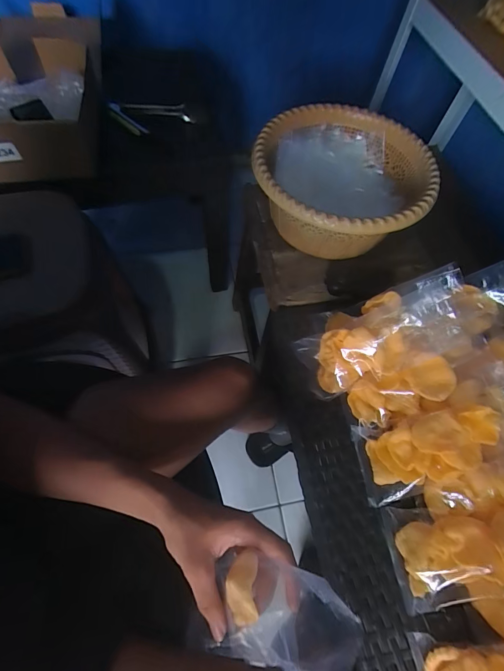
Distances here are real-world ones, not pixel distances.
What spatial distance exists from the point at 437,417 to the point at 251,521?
0.239 m

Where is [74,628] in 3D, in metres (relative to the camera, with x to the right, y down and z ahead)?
(-0.186, 0.308, 0.359)

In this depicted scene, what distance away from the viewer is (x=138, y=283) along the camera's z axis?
1.014 meters

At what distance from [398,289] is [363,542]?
1.002 feet

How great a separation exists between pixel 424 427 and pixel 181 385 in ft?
0.965

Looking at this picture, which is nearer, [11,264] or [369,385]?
[369,385]

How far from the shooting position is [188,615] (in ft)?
1.259

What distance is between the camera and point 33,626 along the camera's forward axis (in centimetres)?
35.0

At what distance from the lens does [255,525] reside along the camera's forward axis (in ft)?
1.068

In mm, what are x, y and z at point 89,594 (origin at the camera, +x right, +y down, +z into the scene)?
(-181, 287, 380)

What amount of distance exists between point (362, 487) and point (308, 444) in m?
0.079

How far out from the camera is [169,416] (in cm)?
41.0

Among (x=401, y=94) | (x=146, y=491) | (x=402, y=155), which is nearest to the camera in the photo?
(x=146, y=491)

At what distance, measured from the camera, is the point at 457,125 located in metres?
1.053

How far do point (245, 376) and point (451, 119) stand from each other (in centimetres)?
112.0

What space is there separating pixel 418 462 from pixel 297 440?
141 millimetres

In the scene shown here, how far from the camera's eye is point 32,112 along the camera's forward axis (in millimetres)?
544

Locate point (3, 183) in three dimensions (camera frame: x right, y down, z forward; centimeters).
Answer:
(-43.3, -26.5, 59.7)

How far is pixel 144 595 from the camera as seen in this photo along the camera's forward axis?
0.392m

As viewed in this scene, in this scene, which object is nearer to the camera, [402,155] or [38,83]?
[402,155]

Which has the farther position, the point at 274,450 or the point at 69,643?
the point at 274,450

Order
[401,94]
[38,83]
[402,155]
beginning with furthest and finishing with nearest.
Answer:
[401,94] > [38,83] > [402,155]

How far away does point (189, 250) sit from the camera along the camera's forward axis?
1.124m
